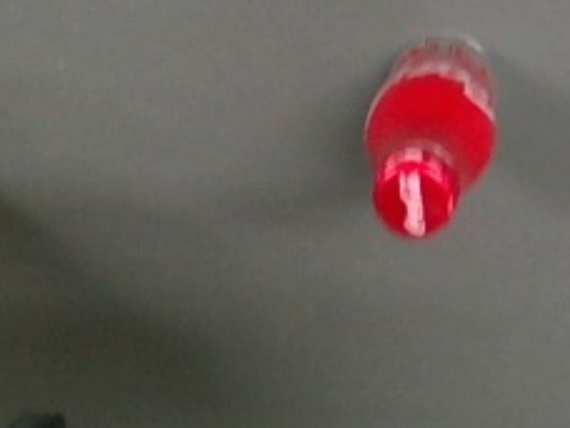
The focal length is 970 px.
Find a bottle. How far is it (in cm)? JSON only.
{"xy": [431, 118], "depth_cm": 35.3}
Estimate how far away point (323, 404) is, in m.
0.531
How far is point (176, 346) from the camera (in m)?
0.531
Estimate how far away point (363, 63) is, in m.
0.490
